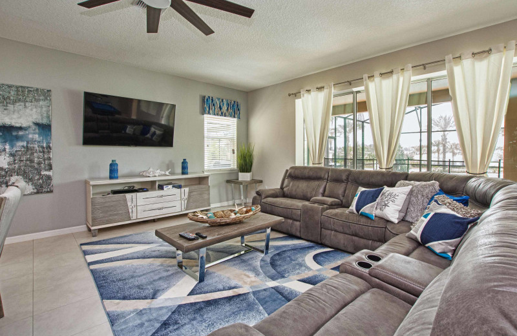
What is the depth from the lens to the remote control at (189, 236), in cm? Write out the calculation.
Edges: (178, 234), (199, 239)
Real span across the view ≈ 18.0 cm
Span in pixels = √((199 − 178)² + (239 − 234)²) = 22 px
Focal length ≈ 260 px
Distance = focal length × real span ÷ span in pixels = 260 × 18.0 ÷ 22 = 212.7 cm
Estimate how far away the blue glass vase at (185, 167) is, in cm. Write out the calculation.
Edges: (184, 158), (184, 174)
Real span across the view ≈ 31.2 cm
Span in pixels = 174 − 158 = 16 px
Distance = focal length × real span ÷ span in pixels = 260 × 31.2 ÷ 16 = 507.0 cm
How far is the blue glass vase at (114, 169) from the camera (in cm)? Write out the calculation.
Edges: (113, 159), (113, 179)
Real span across the view ≈ 30.9 cm
Span in pixels = 179 − 159 = 20 px
Distance = focal length × real span ÷ span in pixels = 260 × 30.9 ÷ 20 = 401.7 cm
